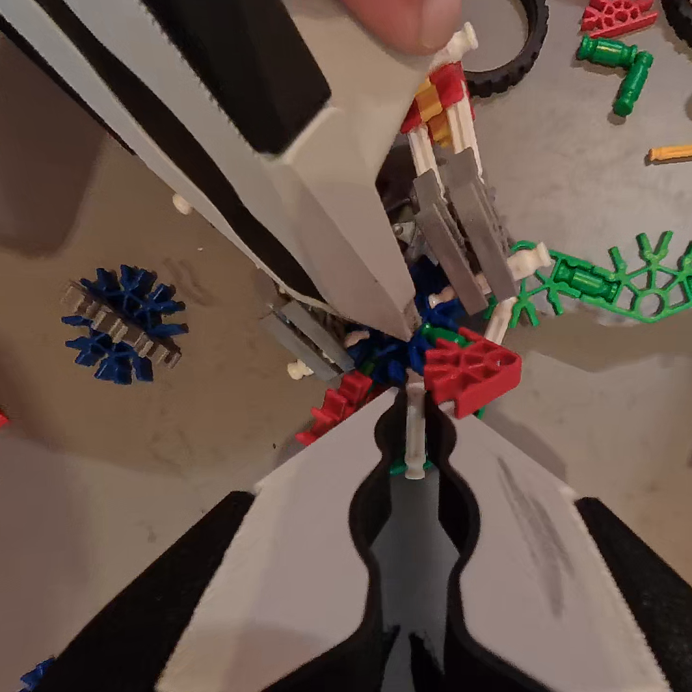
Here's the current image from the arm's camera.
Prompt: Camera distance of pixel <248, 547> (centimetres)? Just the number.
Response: 8.2

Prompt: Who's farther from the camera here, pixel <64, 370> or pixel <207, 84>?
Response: pixel <64, 370>

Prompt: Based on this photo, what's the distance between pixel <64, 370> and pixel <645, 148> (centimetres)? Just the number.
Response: 20.4

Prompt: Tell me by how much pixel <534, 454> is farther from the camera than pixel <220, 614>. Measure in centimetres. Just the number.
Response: 8.9

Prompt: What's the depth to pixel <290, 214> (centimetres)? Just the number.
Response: 9.9

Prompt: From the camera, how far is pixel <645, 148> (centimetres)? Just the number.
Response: 17.2

